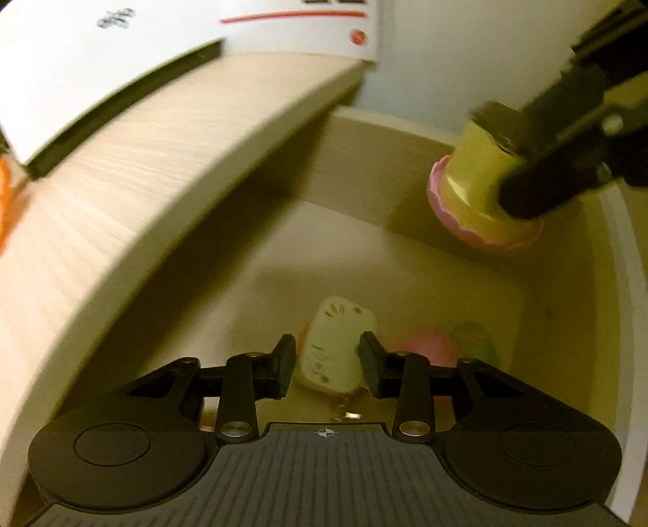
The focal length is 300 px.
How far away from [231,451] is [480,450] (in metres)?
0.05

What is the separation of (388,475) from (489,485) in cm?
2.0

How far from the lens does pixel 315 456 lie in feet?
0.17

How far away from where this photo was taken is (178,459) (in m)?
0.05

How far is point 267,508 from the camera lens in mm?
38

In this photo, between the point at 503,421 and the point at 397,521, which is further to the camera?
the point at 503,421

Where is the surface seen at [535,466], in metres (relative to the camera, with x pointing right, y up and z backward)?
(0.042, -0.040, -0.039)

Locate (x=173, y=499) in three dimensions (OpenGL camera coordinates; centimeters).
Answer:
(-2.7, -4.1, -3.6)

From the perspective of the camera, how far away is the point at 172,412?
0.198 feet

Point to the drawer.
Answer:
(567, 292)

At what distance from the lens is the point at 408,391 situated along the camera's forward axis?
2.98 inches

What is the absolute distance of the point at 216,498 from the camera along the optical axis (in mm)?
39

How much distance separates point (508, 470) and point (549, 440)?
15 mm

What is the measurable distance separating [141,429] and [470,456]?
0.07 metres

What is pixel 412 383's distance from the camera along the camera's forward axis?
8.0 cm

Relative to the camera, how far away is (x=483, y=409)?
0.201ft
